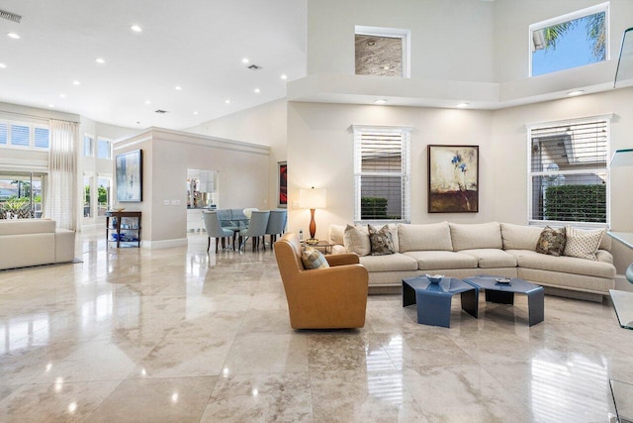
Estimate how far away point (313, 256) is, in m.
3.13
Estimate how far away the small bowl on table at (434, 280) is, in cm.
338.1
